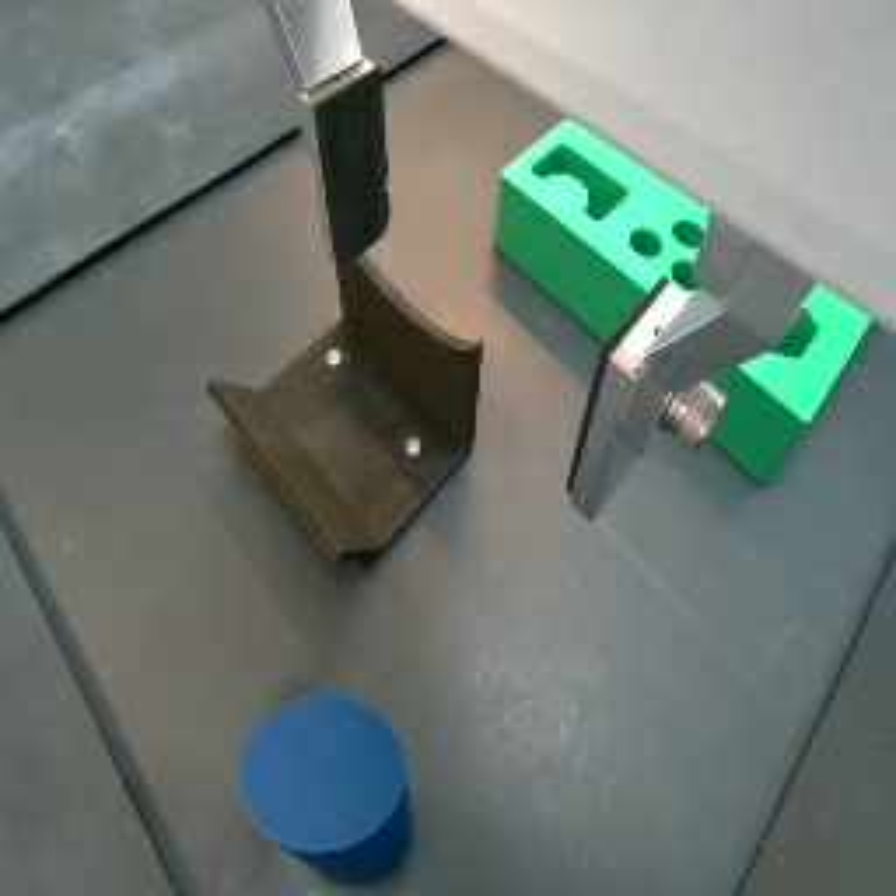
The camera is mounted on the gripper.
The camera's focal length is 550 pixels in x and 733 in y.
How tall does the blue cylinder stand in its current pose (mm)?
101
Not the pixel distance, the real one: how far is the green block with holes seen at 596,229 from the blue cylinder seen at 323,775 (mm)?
303
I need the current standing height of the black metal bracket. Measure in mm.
60
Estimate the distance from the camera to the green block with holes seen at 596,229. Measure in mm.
362
